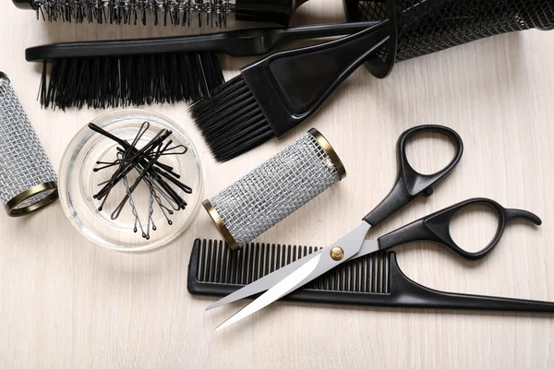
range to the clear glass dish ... 0.47 m
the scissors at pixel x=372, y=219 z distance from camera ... 0.47 m
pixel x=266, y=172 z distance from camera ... 0.46 m
